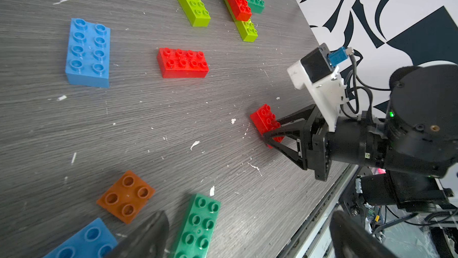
1. Report the blue brick @ x=66, y=253's offset above or below the gripper's aim line in the tool frame. I need it in mm.
I'd say 41mm down.
2. How far forward along the tool axis does the green brick @ x=194, y=232 sit relative to the gripper's fingertips, in mm?
About 45mm.
3. What advance is still needed to bring the fingertips level with the blue brick @ x=66, y=253, in mm?
Something like 7mm.
4. Left or right of the claw is the blue brick @ x=66, y=253?
Pretty sure it's left.
5. The gripper tips — how far from the small orange brick @ x=126, y=196, in mm?
approx 120mm
